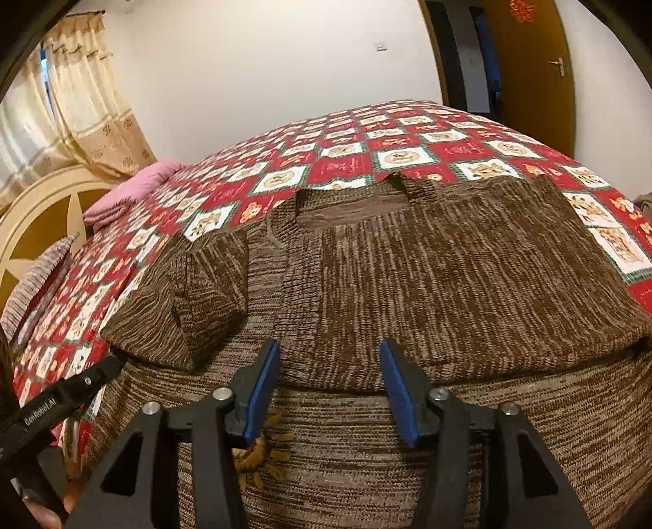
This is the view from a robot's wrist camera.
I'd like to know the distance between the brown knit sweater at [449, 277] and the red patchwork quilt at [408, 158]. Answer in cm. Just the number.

25.1

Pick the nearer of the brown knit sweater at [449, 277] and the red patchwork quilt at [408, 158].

brown knit sweater

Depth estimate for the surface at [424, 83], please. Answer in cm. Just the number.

160.7

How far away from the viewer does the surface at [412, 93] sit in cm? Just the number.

167.5

